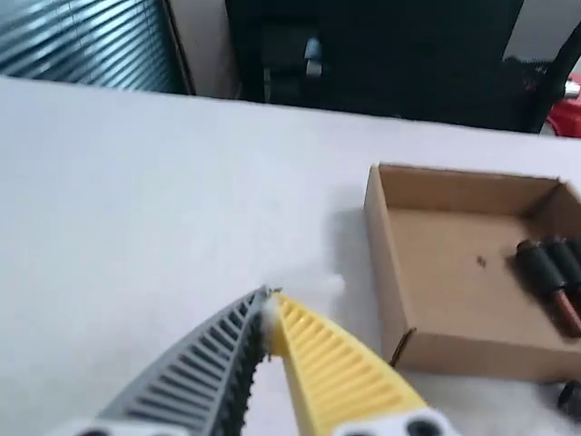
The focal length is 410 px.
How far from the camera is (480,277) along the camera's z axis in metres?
0.297

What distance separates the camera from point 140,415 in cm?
8.0

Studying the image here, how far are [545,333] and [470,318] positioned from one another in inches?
1.79

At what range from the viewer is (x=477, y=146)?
43.8 centimetres

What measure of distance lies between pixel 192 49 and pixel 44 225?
881 mm

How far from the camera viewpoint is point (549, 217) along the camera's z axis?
0.325 m

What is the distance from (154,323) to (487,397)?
0.674 ft

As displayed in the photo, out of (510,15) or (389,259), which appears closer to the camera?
(389,259)

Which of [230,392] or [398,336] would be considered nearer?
[230,392]

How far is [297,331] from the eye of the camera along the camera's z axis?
0.107 metres

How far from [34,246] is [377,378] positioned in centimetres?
31.5

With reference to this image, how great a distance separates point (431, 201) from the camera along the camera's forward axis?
33.8 cm

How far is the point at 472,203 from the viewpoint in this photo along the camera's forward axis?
337 mm

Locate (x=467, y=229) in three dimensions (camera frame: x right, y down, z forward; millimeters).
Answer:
(143, 10, 333)

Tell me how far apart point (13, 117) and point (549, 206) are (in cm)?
55.6

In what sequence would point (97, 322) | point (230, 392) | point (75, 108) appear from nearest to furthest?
point (230, 392)
point (97, 322)
point (75, 108)

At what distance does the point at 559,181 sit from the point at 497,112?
0.522 m

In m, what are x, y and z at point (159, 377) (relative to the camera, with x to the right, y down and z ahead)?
(-0.029, 0.035, 0.090)

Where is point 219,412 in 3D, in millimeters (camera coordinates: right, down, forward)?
(-14, 39, 82)

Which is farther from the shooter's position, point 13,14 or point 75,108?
point 13,14

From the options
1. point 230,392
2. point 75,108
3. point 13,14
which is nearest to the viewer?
point 230,392

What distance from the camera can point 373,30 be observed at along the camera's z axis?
697 millimetres

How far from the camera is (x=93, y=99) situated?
50.7cm
